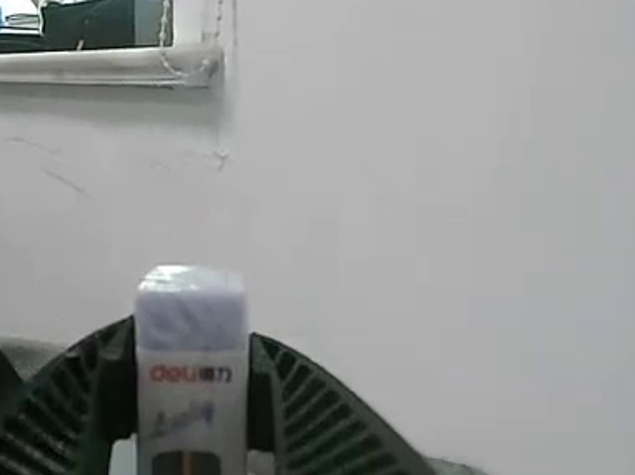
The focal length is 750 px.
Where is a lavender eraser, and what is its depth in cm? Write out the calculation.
Position in the image: (190, 460)
Edge pixels: (137, 428), (245, 428)
Apparent size = 245 - 137 = 108 px
Physical size ~ 1.7 cm
Depth = focal length * physical size / apparent size = 750 * 1.7 / 108 = 11.8 cm
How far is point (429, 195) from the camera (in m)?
0.482
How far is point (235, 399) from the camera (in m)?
0.120
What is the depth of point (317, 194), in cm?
54.8
